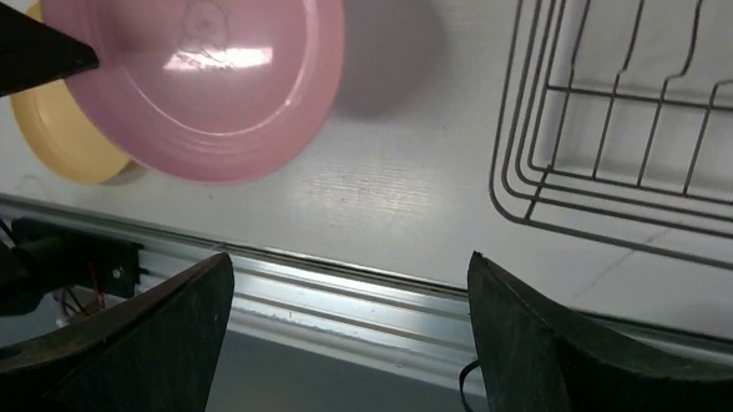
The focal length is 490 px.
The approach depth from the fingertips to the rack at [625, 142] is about 19.2 centimetres.
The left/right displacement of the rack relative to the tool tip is 20.0 centimetres right.
